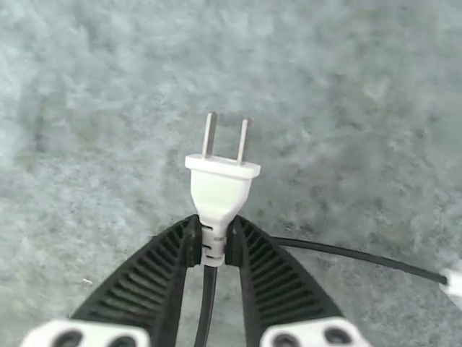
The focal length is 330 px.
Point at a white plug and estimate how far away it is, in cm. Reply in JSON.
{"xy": [220, 180], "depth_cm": 11.2}
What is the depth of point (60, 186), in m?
0.140
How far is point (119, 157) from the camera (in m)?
0.139
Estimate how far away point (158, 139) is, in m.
0.139
